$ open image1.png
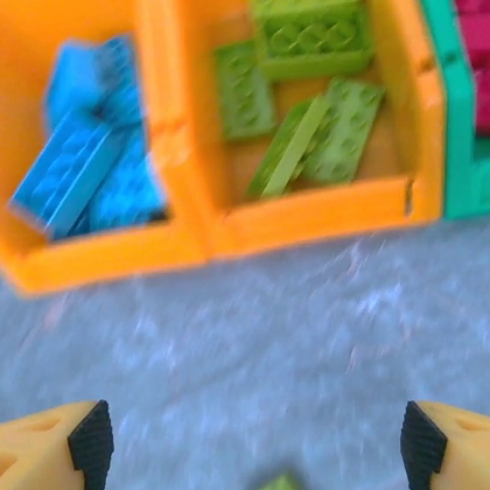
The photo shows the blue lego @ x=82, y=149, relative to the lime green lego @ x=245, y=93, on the left.
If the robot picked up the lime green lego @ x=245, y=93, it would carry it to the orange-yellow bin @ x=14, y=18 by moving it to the left in the frame.
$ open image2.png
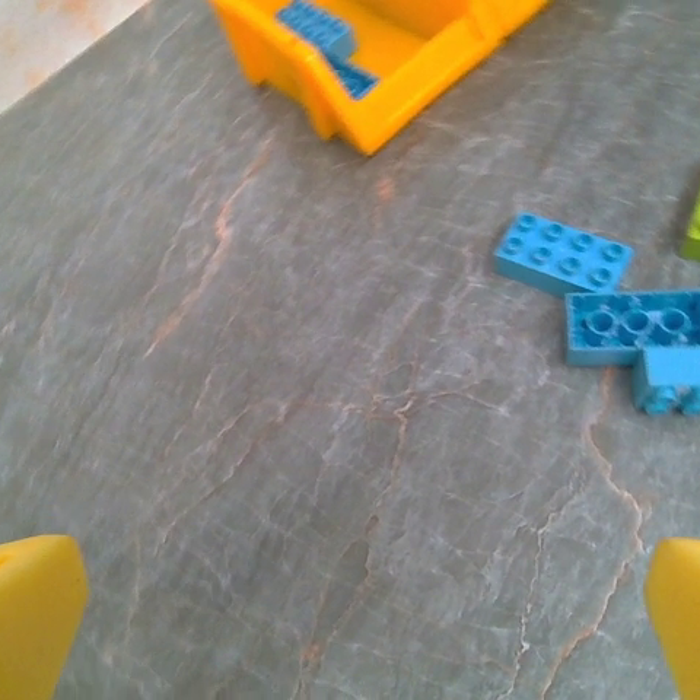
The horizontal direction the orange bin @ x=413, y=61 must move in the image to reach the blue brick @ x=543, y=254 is right.
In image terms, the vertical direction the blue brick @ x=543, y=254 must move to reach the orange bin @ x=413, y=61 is up.
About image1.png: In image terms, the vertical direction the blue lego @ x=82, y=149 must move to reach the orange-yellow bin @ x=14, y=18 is up.
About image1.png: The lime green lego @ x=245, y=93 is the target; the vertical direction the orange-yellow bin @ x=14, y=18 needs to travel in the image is down.
